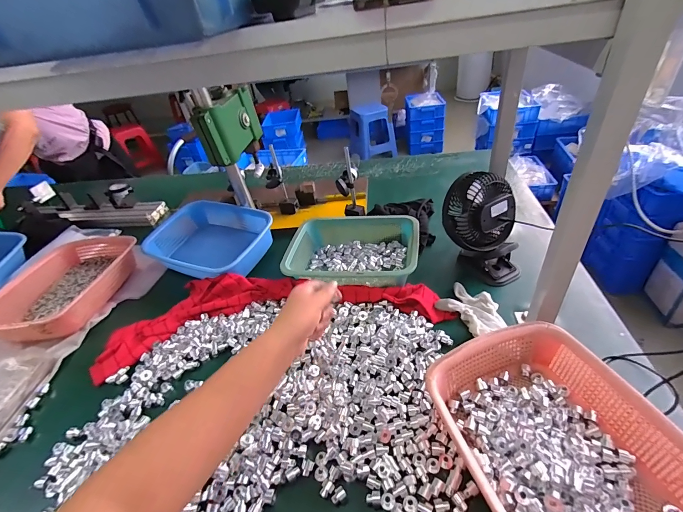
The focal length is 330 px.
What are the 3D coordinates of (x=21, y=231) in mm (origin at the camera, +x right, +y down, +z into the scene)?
(-892, -71, 974)

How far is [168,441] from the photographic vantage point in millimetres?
328

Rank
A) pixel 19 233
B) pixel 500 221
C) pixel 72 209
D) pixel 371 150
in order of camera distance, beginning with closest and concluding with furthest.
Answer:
pixel 500 221
pixel 19 233
pixel 72 209
pixel 371 150

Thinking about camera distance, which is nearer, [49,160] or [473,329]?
[473,329]

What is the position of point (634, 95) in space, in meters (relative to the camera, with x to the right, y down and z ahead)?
(0.276, -0.151, 0.294)

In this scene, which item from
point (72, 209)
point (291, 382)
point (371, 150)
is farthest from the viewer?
point (371, 150)

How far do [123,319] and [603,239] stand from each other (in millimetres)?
1814

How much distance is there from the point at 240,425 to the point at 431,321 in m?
0.349

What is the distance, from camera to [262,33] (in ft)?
1.061

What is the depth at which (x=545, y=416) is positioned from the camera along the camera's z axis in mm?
417

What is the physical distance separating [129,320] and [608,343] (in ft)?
3.061

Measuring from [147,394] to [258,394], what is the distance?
0.933 ft

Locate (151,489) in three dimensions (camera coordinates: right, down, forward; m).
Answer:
(-0.169, 0.209, 0.310)

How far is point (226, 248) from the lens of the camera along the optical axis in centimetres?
96.5

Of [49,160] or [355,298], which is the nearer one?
[355,298]

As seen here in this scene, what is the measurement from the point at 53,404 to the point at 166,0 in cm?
66.3

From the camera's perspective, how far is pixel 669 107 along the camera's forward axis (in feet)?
3.819

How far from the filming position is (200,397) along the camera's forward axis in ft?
1.156

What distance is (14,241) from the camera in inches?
35.94

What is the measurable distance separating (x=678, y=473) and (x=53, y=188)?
62.34 inches

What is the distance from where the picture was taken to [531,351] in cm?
48.5

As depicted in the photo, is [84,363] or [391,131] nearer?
[84,363]

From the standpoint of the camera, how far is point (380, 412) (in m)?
0.461
